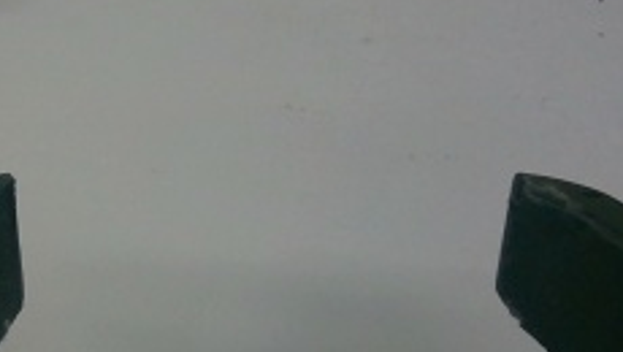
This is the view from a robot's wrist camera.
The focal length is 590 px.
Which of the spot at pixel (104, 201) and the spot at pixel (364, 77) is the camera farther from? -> the spot at pixel (364, 77)
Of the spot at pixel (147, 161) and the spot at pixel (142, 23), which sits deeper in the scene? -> the spot at pixel (142, 23)
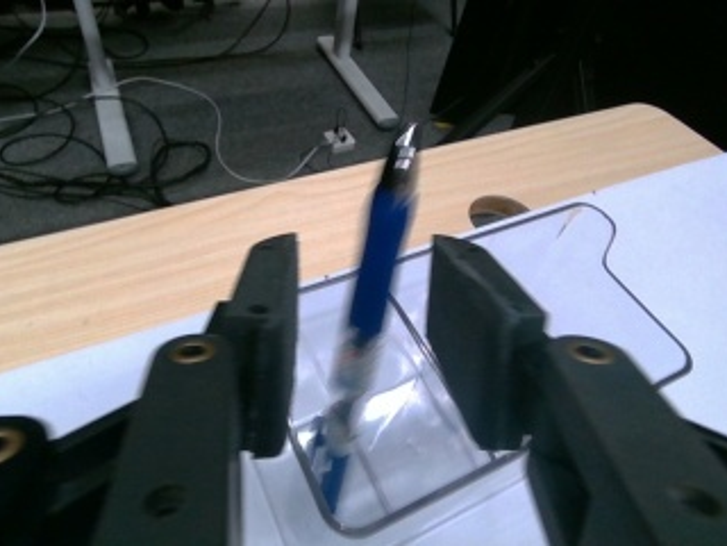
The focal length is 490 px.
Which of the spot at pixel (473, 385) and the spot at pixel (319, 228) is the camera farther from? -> the spot at pixel (319, 228)
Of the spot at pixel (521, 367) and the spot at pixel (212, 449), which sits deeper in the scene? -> the spot at pixel (521, 367)
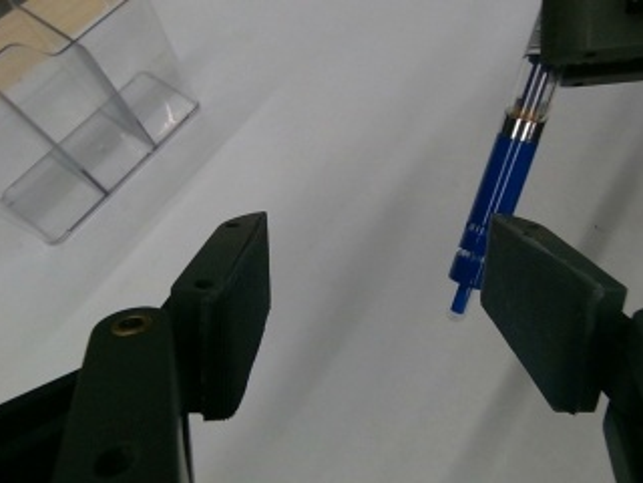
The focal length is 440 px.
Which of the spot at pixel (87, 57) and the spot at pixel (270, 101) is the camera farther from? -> the spot at pixel (270, 101)
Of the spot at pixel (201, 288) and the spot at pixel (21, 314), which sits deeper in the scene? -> the spot at pixel (21, 314)
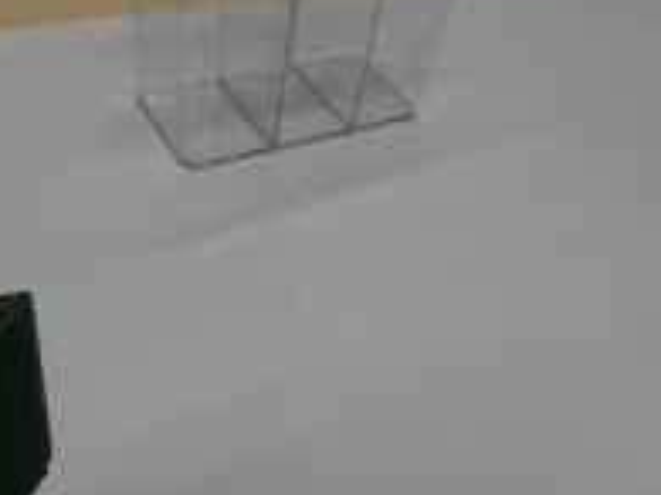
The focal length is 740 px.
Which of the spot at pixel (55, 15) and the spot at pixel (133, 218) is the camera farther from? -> the spot at pixel (55, 15)
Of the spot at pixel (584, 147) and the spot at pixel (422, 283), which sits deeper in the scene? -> the spot at pixel (584, 147)
